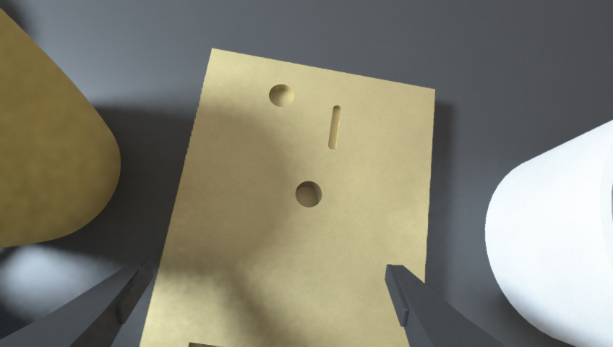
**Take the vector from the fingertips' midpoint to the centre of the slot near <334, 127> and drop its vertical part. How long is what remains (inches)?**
2.9 inches

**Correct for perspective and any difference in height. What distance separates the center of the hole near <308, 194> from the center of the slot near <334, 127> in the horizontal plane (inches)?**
1.5 inches

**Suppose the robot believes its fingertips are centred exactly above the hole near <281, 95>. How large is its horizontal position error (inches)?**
3.3 inches

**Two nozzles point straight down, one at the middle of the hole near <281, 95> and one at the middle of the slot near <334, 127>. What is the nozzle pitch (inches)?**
1.2 inches

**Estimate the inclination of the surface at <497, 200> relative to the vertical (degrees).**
4°

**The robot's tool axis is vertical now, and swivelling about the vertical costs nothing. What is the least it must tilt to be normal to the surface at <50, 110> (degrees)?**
87°

